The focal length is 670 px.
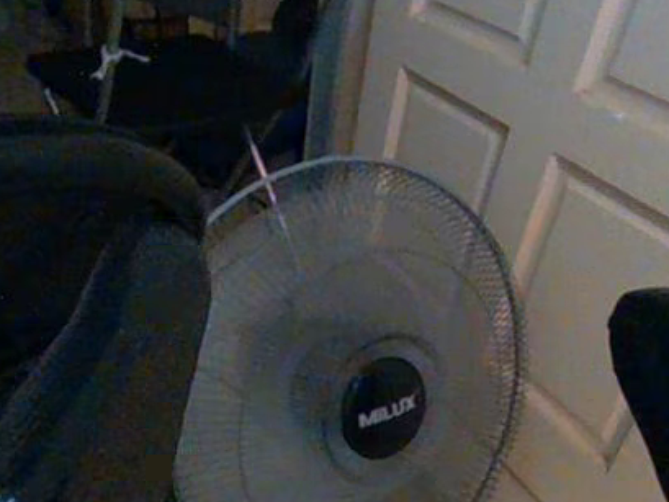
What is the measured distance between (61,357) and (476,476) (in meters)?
0.711

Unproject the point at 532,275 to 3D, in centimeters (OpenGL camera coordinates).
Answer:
(25.6, -3.2, -85.4)

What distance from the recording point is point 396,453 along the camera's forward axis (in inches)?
24.87

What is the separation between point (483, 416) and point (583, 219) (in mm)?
257

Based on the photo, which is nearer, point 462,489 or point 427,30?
point 462,489

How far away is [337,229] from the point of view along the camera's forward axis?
59.5 cm

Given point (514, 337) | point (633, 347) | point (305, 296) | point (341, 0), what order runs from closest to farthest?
point (633, 347), point (305, 296), point (514, 337), point (341, 0)

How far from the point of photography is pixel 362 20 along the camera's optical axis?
1.016 metres

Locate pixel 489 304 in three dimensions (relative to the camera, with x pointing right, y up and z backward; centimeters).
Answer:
(16.2, -5.6, -69.2)

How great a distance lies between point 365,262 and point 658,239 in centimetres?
32.6

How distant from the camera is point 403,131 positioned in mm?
992

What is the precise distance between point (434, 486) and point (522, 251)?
0.330m

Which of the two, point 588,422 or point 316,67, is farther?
point 316,67

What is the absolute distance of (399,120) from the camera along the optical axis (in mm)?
994

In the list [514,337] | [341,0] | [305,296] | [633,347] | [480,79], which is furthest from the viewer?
[341,0]

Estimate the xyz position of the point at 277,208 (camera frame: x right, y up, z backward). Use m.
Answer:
(-0.048, 0.036, -0.564)

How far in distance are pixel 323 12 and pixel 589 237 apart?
1.724 feet

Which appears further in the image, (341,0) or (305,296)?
(341,0)

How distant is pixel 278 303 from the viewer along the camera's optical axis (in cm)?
56.6

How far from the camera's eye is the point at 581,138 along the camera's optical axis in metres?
0.745

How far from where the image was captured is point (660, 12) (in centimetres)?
63.9

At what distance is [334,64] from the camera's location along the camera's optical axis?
1119mm

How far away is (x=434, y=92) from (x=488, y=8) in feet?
0.468
